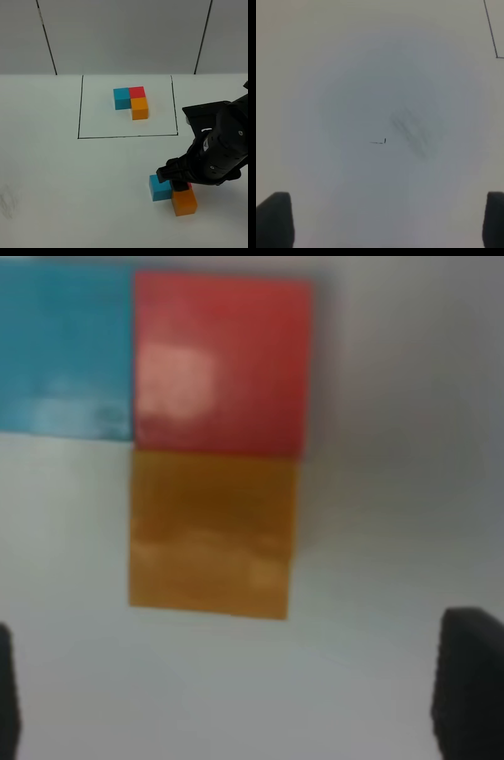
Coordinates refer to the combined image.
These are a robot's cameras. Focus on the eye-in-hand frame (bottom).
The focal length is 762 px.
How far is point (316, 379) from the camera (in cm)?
22.6
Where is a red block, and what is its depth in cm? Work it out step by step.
Position in the image: (221, 365)
Edges: (214, 453), (226, 275)
Size in pixels = sqrt((226 - 214)^2 + (453 - 275)^2) = 178 px
Physical size ≈ 4.1 cm
Distance from the camera = focal length * physical size / size in pixels = 762 * 4.1 / 178 = 17.6 cm
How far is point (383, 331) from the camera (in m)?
0.222
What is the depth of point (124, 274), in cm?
17.3
